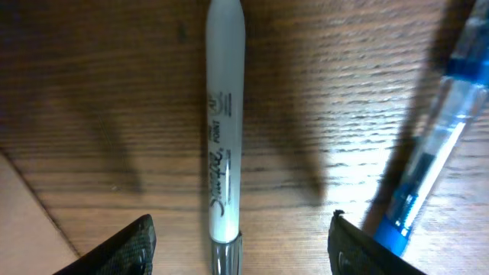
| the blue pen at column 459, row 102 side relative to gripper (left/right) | Right. |
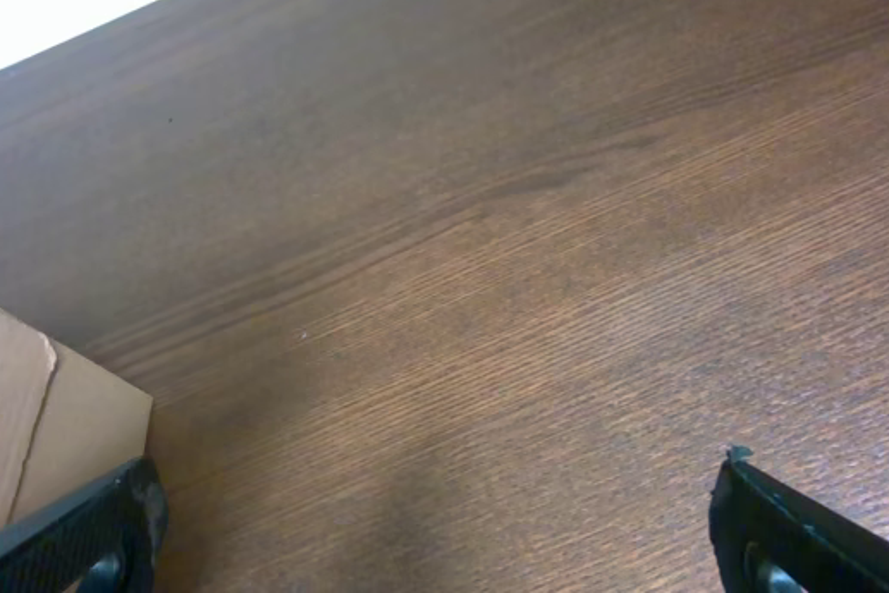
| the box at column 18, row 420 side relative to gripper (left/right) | Left. |
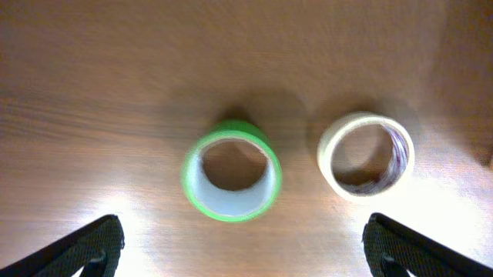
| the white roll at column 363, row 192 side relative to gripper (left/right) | Right. |
